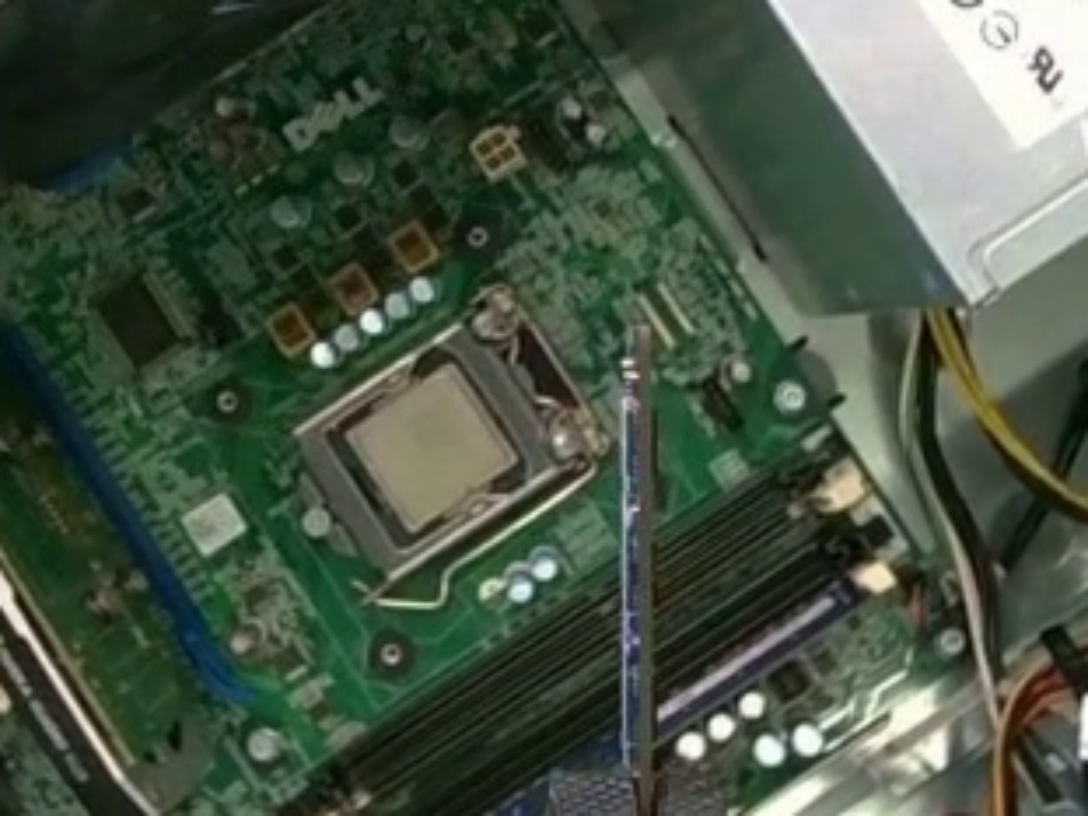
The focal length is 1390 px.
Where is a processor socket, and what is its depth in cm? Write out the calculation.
Location: (474, 432)
Edge pixels: (341, 525), (560, 368)
Size in pixels = √((560 − 341)² + (525 − 368)²) = 269 px
True size ≈ 6.6 cm
Depth = focal length × true size / size in pixels = 1390 × 6.6 / 269 = 34.1 cm
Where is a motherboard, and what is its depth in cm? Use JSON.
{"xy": [180, 481], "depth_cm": 34.7}
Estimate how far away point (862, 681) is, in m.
0.34
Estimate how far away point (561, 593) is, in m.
0.34
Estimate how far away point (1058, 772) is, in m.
0.32
